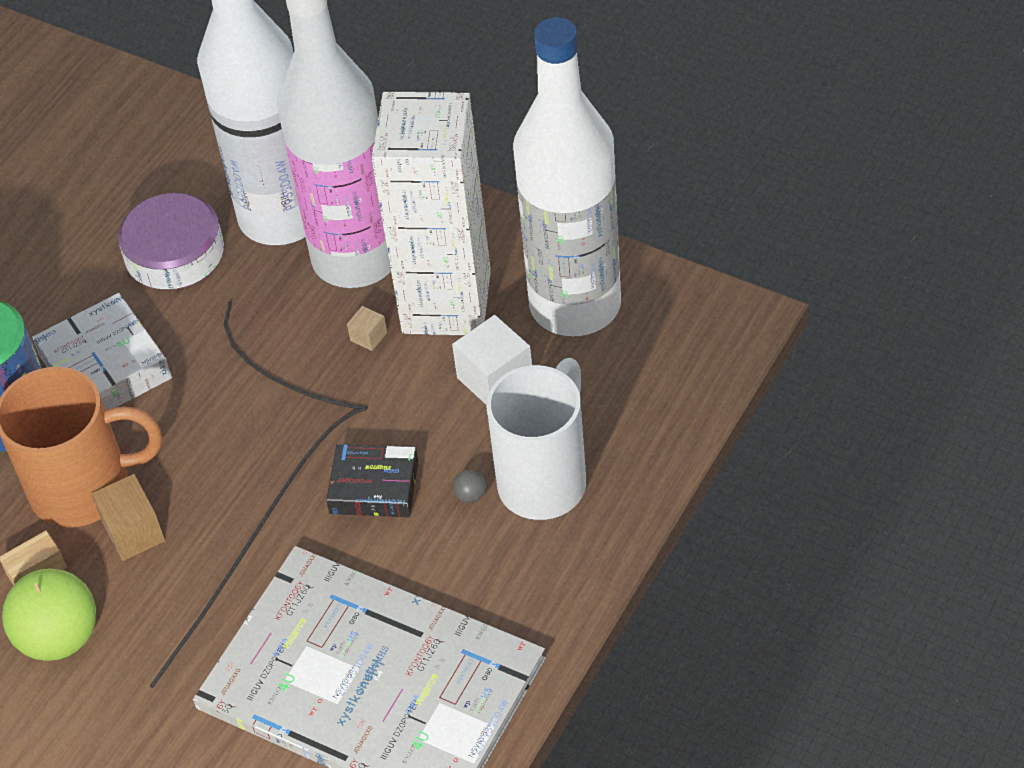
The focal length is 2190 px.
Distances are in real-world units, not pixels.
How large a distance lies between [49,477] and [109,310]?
0.652ft

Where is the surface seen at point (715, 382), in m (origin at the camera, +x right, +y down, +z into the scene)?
(0.162, -0.001, 1.746)

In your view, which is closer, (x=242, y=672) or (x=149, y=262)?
(x=242, y=672)

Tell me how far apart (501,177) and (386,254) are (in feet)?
4.082

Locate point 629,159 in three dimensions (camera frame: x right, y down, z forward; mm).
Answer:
(163, -312, 3053)

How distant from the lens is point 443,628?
1.609 meters

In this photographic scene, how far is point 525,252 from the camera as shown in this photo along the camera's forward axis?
68.55 inches

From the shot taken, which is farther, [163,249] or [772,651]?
[772,651]

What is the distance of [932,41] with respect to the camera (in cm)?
315.2

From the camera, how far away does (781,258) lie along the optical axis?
115.14 inches

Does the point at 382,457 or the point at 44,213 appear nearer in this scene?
the point at 382,457

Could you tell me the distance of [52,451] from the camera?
1.626 m

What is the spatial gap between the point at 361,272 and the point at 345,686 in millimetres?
389

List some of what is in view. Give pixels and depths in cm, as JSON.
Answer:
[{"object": "box", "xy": [372, 480], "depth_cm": 168.6}, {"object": "mug", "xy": [541, 462], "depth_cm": 161.8}]

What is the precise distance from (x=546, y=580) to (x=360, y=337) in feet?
0.905

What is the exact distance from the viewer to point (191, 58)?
127.46 inches

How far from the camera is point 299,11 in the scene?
1.618 m

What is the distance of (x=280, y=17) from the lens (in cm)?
327.8
